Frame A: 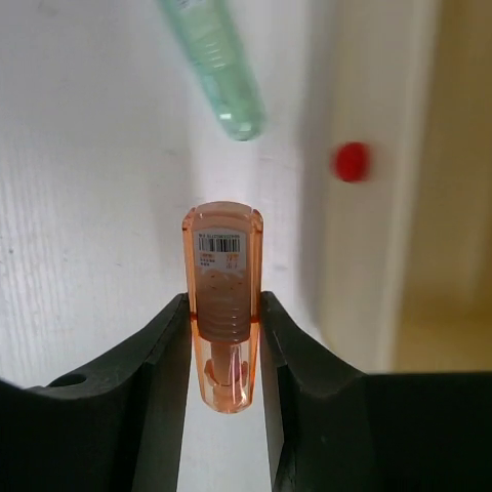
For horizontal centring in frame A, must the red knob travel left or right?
left
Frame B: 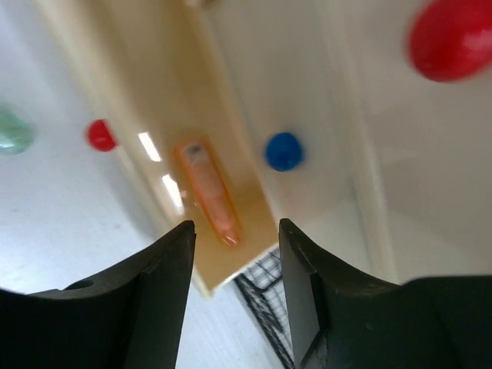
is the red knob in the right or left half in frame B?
left
